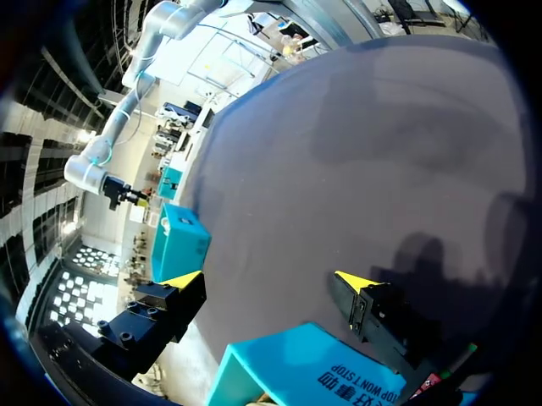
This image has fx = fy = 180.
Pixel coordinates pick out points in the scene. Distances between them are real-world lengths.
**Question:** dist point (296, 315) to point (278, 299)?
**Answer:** Around 4.8 centimetres.

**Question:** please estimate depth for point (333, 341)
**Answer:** That's 17.7 centimetres.

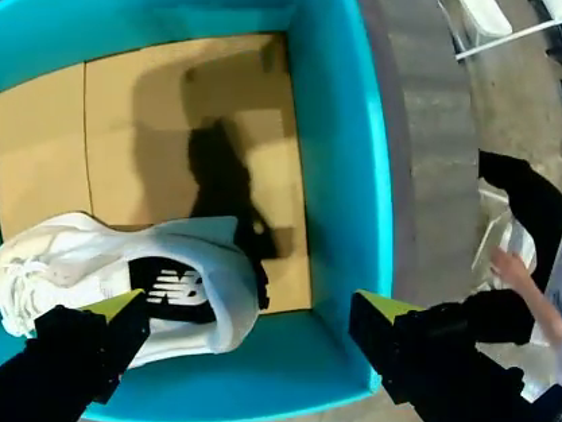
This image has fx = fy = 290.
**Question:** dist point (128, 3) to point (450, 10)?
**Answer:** Around 178.1 centimetres.

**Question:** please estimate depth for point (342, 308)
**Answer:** That's 19.8 centimetres.

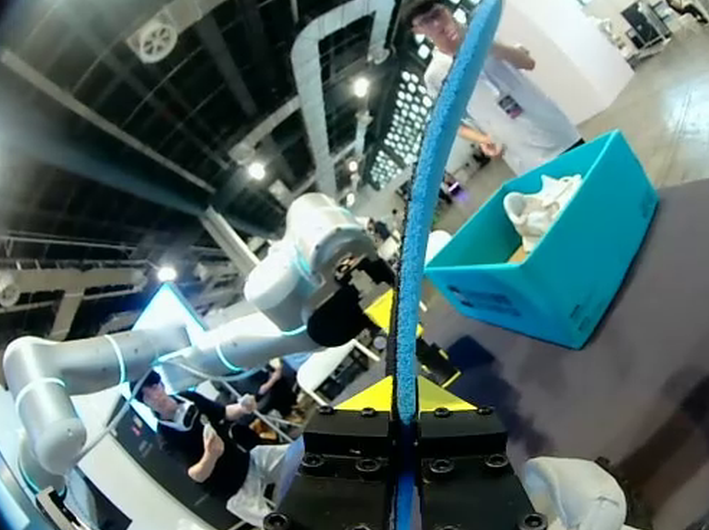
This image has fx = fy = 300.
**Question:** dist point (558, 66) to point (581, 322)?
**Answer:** Around 545.5 centimetres.

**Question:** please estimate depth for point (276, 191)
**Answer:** That's 721.2 centimetres.

